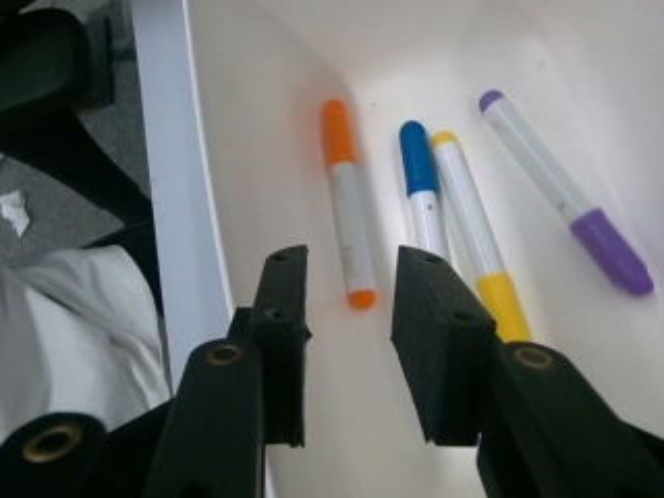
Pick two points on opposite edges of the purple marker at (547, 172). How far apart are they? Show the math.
True size: about 13.6 cm
Edge pixels: (485, 94), (644, 293)
Size in the image = sqrt((644 - 485)^2 + (293 - 94)^2) = 255 px
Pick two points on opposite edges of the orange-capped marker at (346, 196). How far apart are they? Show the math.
True size: about 12.9 cm
Edge pixels: (332, 100), (364, 307)
Size in the image = sqrt((364 - 332)^2 + (307 - 100)^2) = 209 px
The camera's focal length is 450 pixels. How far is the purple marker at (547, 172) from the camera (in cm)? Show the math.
Distance from the camera = focal length * true size / size in the image = 450 * 13.6 / 255 = 24.0 cm
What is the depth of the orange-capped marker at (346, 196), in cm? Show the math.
Distance from the camera = focal length * true size / size in the image = 450 * 12.9 / 209 = 27.8 cm
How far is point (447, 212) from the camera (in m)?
0.26
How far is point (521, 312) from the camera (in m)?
0.24
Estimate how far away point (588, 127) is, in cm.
24.4
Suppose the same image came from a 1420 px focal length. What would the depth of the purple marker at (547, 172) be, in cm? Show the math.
Distance from the camera = focal length * true size / size in the image = 1420 * 13.6 / 255 = 75.7 cm
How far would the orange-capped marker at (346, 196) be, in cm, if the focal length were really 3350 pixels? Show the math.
Distance from the camera = focal length * true size / size in the image = 3350 * 12.9 / 209 = 206.8 cm
